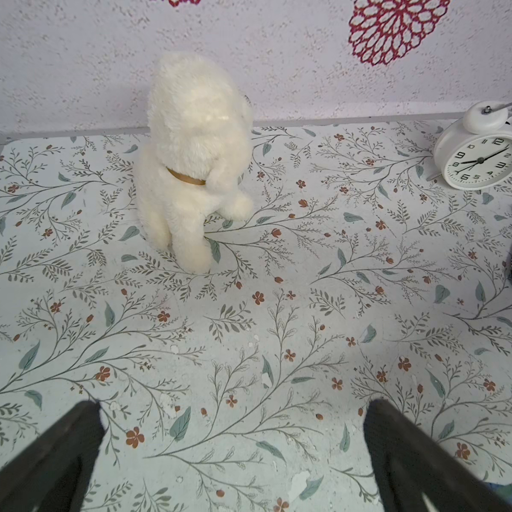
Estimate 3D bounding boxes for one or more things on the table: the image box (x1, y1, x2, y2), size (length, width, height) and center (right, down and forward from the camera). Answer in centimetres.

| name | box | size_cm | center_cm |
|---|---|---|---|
| white plush dog | [134, 52, 253, 273] | [14.6, 10.2, 21.2] | [-8.0, -7.4, 32.4] |

